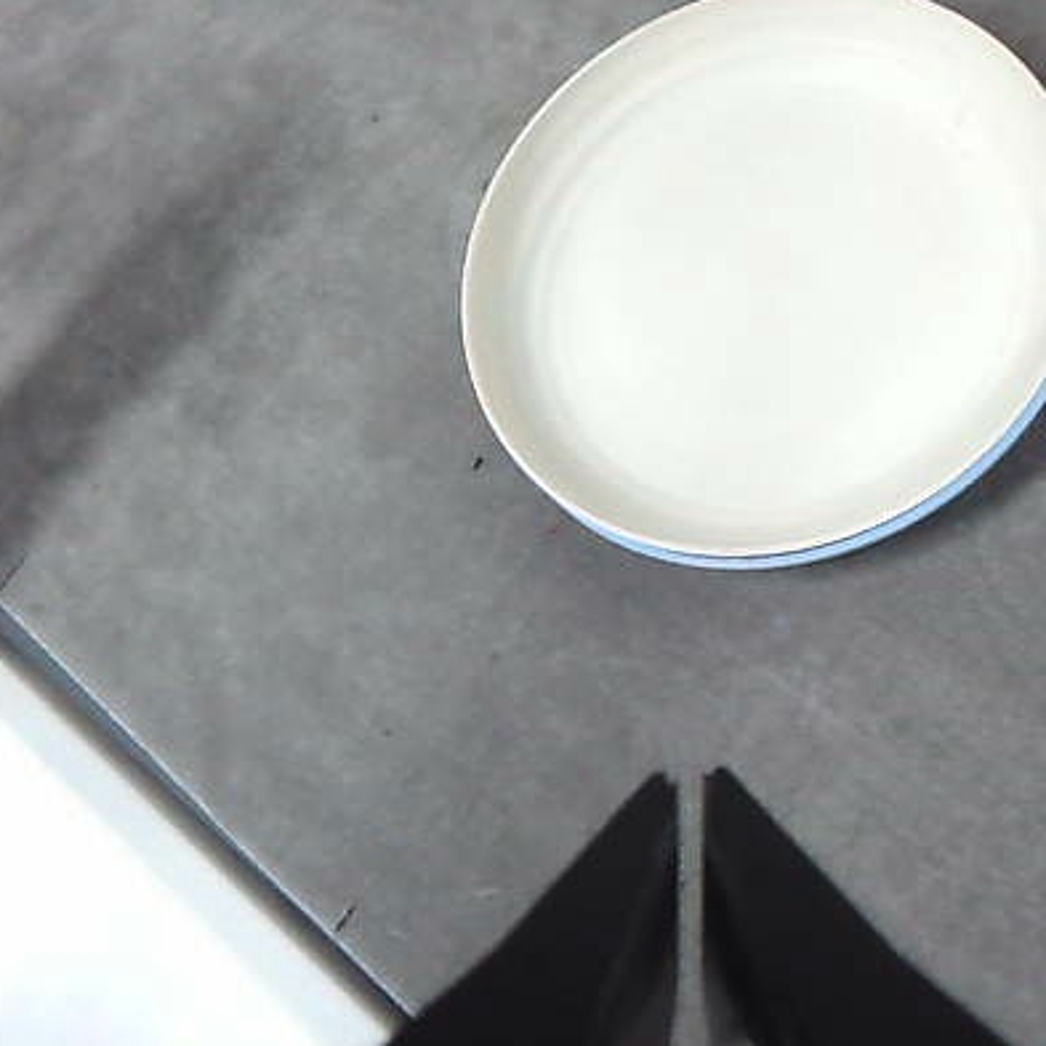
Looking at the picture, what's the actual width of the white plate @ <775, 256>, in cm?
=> Approximately 20.0 cm.
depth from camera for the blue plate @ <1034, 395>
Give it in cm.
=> About 34.2 cm from the camera.
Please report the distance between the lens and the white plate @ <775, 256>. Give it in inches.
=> Close to 16.1 in.
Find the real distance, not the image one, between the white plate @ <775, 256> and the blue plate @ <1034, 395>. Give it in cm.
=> I get 11.1 cm.
